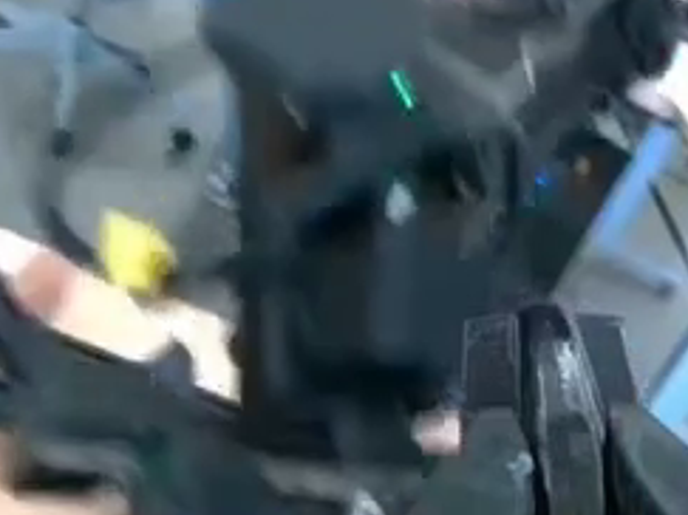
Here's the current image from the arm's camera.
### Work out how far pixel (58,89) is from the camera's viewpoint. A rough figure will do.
Pixel (58,89) sits about 254 centimeters away.

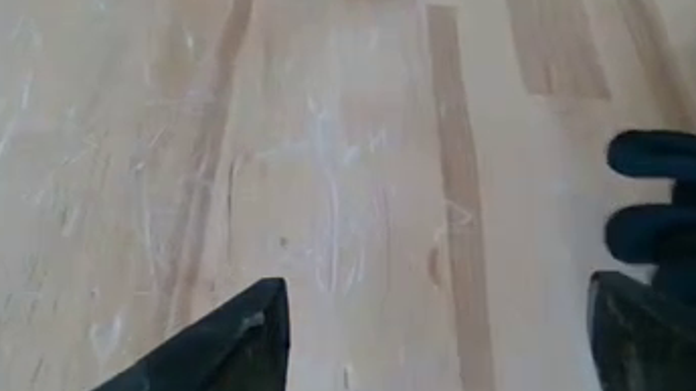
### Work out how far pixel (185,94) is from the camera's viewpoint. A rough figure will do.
Pixel (185,94) sits about 29 centimeters away.

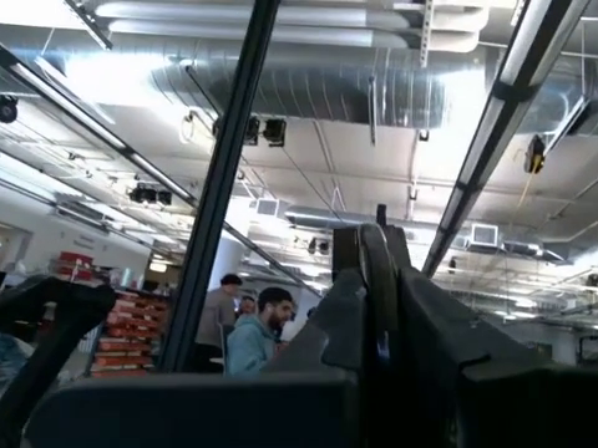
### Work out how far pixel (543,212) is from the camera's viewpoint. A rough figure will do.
Pixel (543,212) sits about 328 centimeters away.

